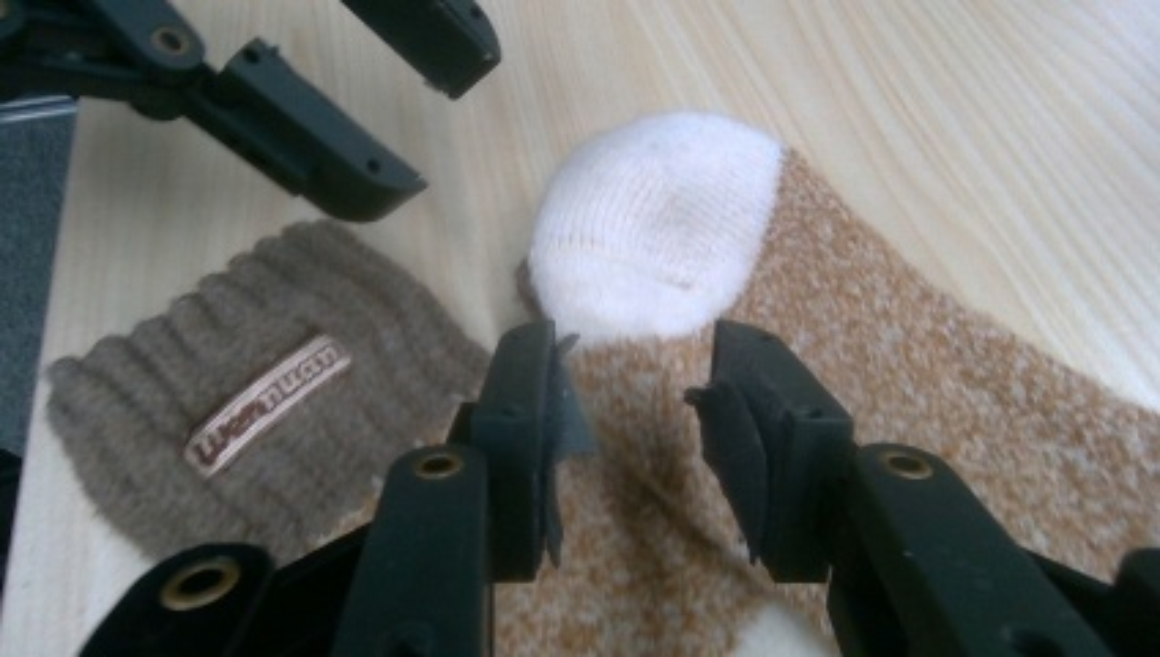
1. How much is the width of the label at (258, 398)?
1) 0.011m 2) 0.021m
1) 0.011m
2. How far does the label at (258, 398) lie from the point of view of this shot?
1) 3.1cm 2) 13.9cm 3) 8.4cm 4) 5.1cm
2) 13.9cm
